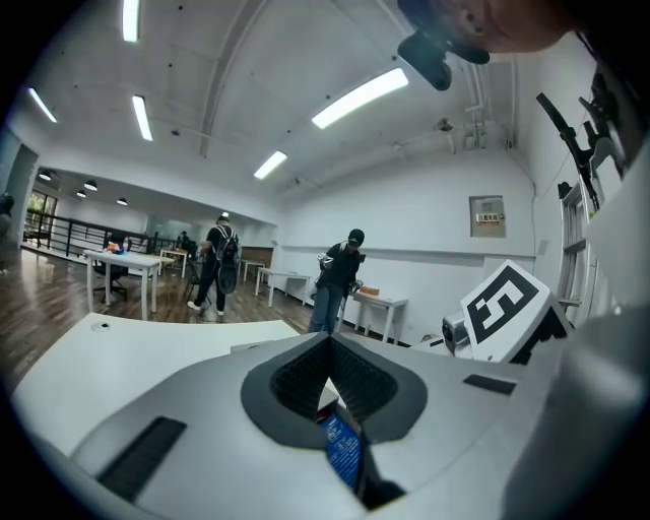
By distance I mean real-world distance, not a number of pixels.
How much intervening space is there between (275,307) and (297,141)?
3.303m

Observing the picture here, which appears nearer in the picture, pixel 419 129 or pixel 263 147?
pixel 419 129

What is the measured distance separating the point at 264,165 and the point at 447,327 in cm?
332.1

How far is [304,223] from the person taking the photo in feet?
12.674

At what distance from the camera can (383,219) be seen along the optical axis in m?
2.375

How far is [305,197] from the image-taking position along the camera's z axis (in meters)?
4.007

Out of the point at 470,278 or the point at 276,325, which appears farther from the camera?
the point at 470,278

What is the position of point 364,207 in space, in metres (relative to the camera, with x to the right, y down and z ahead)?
(0.654, -0.916, 2.662)

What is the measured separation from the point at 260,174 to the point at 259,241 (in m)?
2.960

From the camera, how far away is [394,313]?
2137mm

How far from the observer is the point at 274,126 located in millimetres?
2164

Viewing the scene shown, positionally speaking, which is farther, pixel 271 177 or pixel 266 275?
pixel 266 275

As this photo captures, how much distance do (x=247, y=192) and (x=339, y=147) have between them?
9.184 feet

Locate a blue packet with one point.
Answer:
(344, 448)

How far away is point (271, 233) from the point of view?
4807 millimetres

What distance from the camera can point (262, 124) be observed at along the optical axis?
211.5 centimetres

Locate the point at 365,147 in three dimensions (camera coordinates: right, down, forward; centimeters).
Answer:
(63.5, -188.8, 225.5)

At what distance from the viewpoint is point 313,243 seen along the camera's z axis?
3533 millimetres
